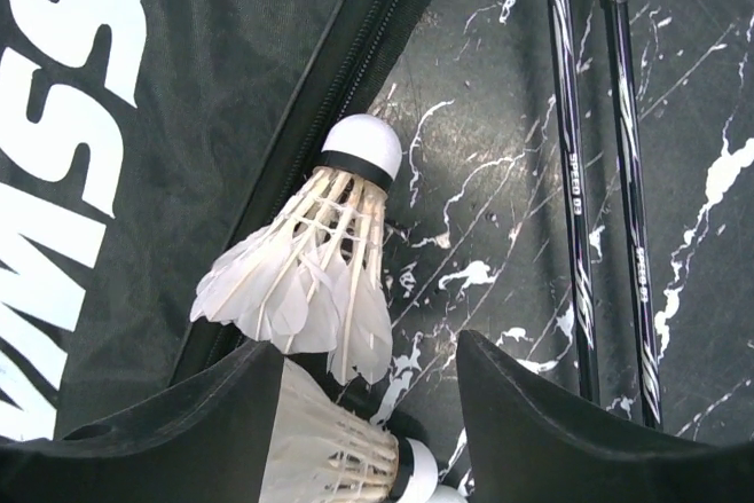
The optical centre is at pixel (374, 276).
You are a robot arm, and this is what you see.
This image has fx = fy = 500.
What is the position of the shuttlecock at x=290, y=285 expressed in the camera frame? Axes: x forward, y left, z up. Answer in centimeters.
Answer:
(14.8, 2.5, -0.3)
